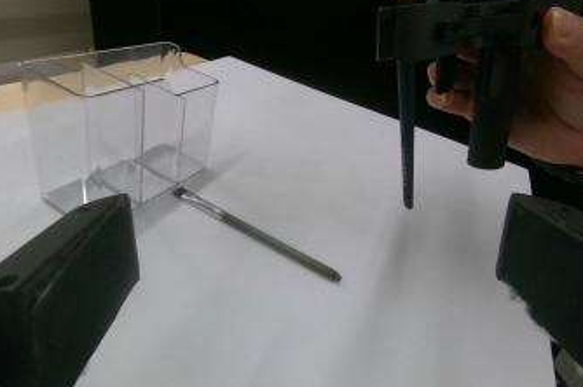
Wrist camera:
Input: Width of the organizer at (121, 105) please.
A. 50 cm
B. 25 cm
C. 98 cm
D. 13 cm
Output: D
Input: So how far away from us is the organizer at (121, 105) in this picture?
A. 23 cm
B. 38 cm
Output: A
